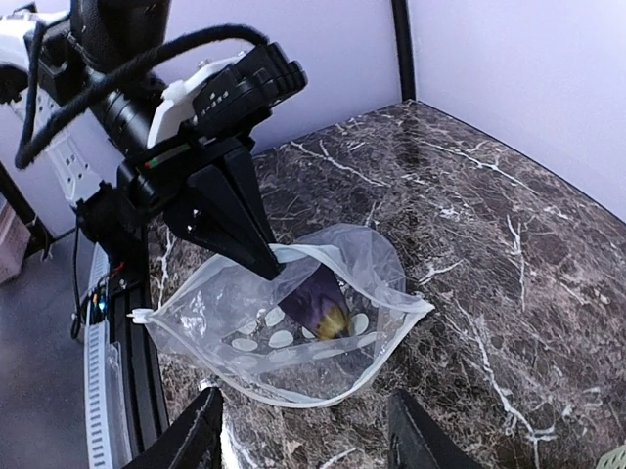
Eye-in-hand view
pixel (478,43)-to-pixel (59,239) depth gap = 133 millimeters.
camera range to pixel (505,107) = 557 millimeters.
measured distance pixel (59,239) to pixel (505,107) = 1044 millimeters.
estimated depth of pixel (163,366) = 376 millimeters.
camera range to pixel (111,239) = 501 millimeters.
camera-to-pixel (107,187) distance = 462 millimeters.
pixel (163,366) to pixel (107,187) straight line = 289 millimeters.
